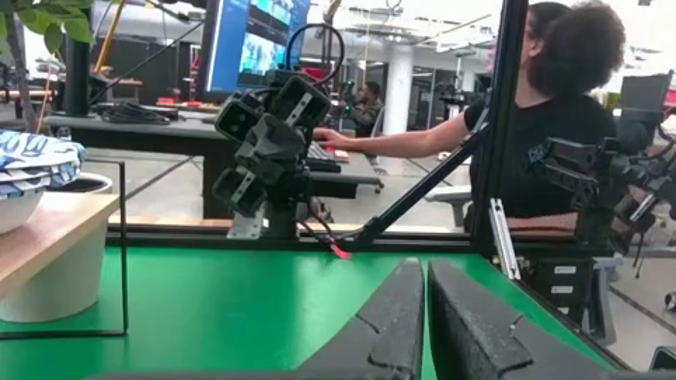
pixel (396, 31) observed depth - 479.8 centimeters
closer: pixel (7, 136) or pixel (271, 181) - pixel (7, 136)
range to pixel (380, 73) - 489.1 centimeters
greater camera distance (pixel (59, 334), pixel (509, 267)) - pixel (509, 267)
